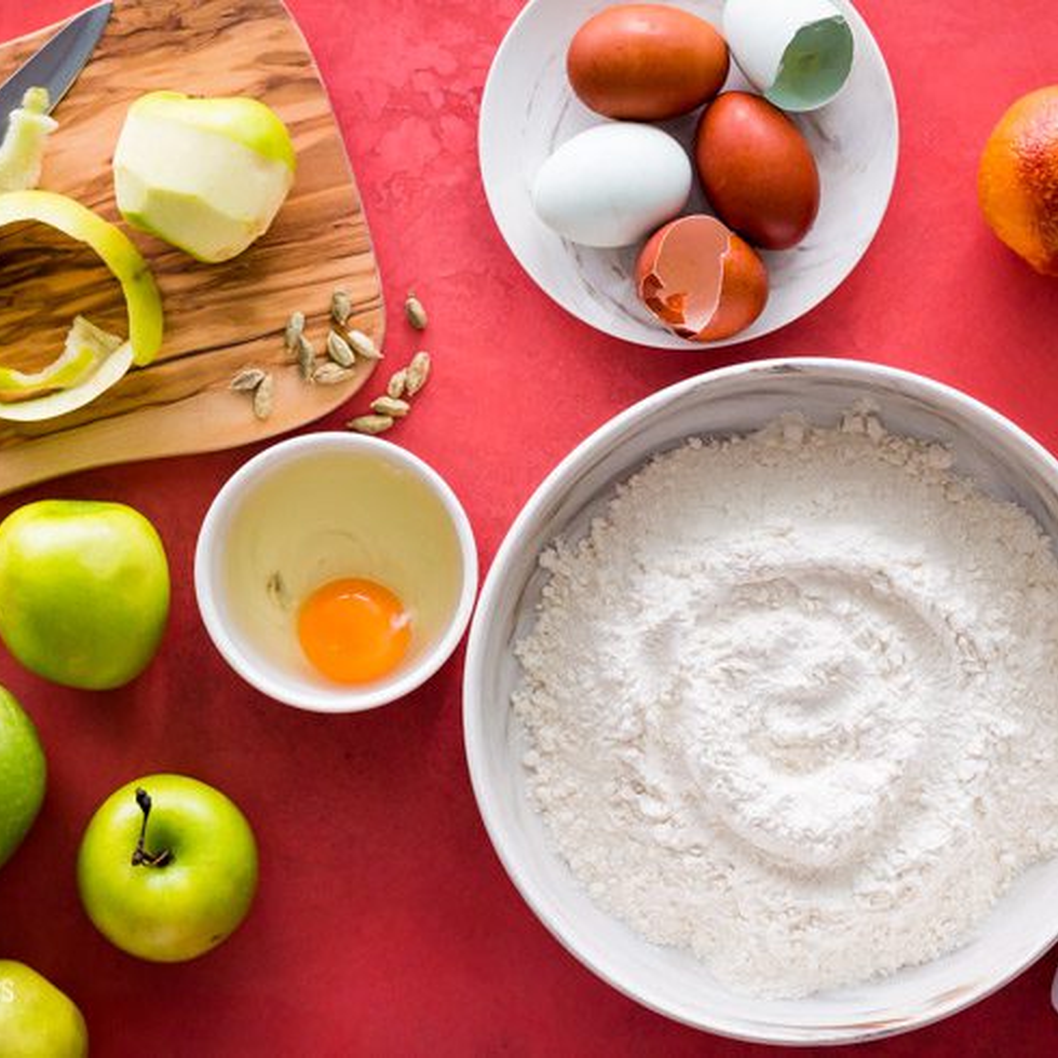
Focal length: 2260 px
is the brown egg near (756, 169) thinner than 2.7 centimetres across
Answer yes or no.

No

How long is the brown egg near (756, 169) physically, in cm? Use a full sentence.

The maximum extent of the brown egg near (756, 169) is roughly 5.7 centimetres.

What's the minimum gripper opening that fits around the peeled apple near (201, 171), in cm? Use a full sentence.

To fit around the peeled apple near (201, 171), the fingers should spread 6.2 centimetres.

